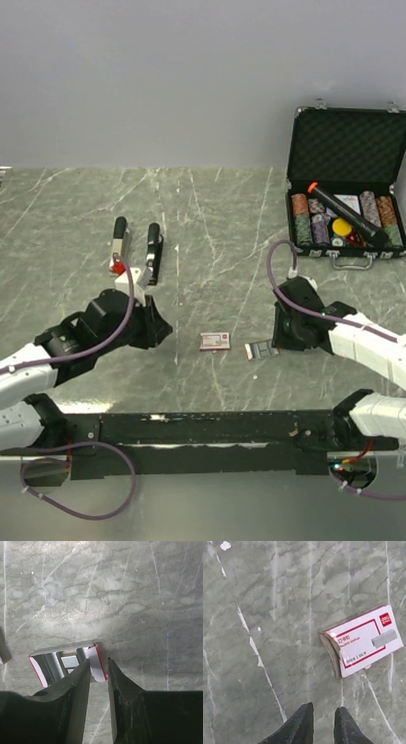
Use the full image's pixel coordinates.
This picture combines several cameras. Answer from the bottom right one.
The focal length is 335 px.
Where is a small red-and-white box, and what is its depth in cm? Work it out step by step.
Position in the image: (362, 641)
Edge pixels: (354, 619), (372, 663)
Size in pixels = sqrt((372 - 354)^2 + (663 - 619)^2) = 48 px
Actual size ≈ 3.8 cm
Distance = focal length * actual size / size in pixels = 335 * 3.8 / 48 = 26.5 cm
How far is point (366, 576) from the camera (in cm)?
28.5
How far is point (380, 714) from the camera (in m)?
0.290
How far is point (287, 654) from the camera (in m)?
0.250
